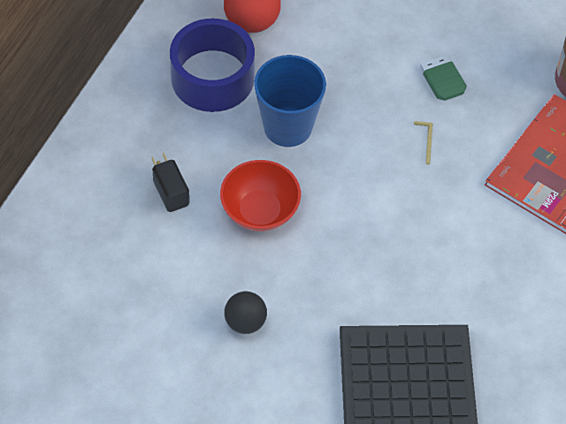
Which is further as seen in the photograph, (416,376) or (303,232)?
(303,232)

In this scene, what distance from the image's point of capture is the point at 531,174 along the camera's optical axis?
5.468 ft

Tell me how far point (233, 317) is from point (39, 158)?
300mm

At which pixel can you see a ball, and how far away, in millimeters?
(245, 312), 1536 millimeters

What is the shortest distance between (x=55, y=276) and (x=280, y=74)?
32.5cm

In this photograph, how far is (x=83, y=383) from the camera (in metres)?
1.536

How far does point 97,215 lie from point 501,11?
20.94 inches

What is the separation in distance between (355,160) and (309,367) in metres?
0.254

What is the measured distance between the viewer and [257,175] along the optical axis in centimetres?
165.0

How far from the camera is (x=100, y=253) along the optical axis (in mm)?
1613

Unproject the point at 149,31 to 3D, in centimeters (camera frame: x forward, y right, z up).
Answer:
(176.5, -15.3, 20.6)

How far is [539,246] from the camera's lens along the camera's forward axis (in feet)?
5.352

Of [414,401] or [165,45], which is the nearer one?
[414,401]

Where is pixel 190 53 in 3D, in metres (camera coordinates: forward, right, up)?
(1.741, -0.104, 0.178)

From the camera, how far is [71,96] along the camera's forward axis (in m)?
2.150

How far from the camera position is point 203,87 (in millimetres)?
1672

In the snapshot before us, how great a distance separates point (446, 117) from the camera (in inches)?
67.50

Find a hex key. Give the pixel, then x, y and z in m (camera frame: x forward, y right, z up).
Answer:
(428, 139), at (1.693, 0.159, 0.080)

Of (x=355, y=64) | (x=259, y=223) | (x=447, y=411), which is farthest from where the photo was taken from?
(x=355, y=64)
